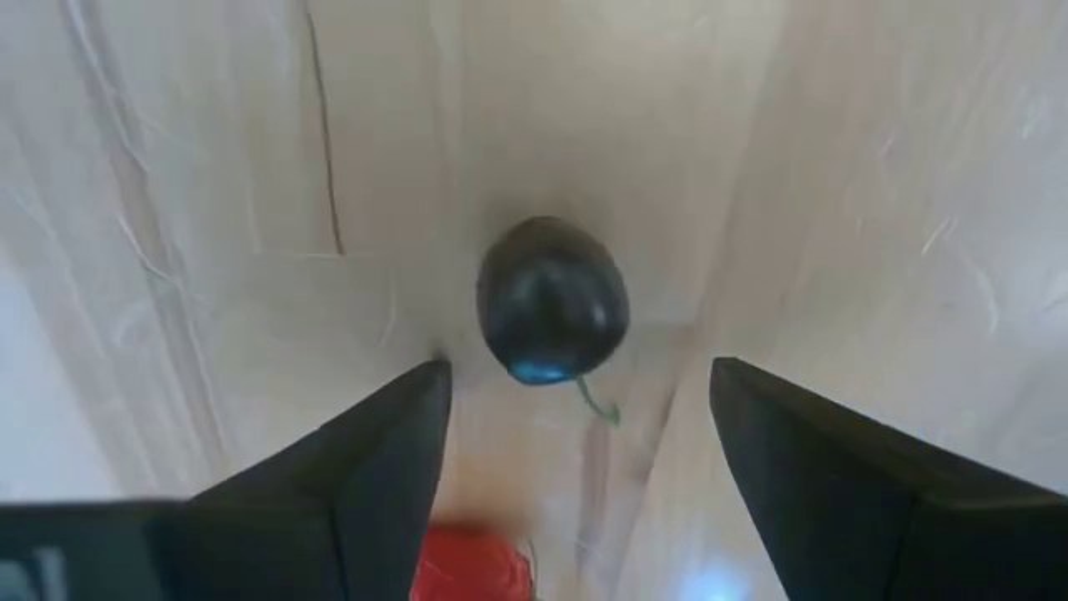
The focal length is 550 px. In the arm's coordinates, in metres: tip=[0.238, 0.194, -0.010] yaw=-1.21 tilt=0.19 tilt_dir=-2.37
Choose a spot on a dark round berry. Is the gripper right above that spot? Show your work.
Dark round berry: at (554, 304)
Spot straight below the gripper: (580, 377)
Offset right in the picture ~ -0.008 m
Offset up in the picture ~ 0.027 m
Picture right, in the arm's axes = (cos(yaw), sin(yaw)) = (cos(-1.21), sin(-1.21)) = (0.353, -0.936)
Picture up, in the arm's axes = (-sin(yaw), cos(yaw)) = (0.936, 0.353)
Move = offset right * picture right + offset up * picture up = -0.008 * (0.353, -0.936) + 0.027 * (0.936, 0.353) = (0.022, 0.017) m
Target = tip + move = (0.238, 0.194) + (0.022, 0.017) = (0.260, 0.211) m
Distance to move = sqrt(0.022**2 + 0.017**2) = 0.028 m
Lined up (within 0.02 m)? 0.028 >= 0.02, so no
